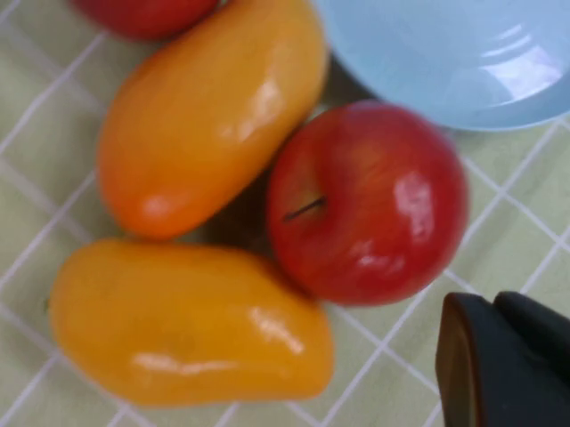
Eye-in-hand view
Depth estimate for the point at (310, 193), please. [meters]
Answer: 0.207
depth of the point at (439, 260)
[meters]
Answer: 0.205
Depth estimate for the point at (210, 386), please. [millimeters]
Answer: 208
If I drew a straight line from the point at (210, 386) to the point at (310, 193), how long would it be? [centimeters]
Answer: 8.4
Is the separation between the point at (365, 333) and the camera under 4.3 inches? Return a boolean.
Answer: false
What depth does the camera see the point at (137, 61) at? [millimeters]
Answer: 260
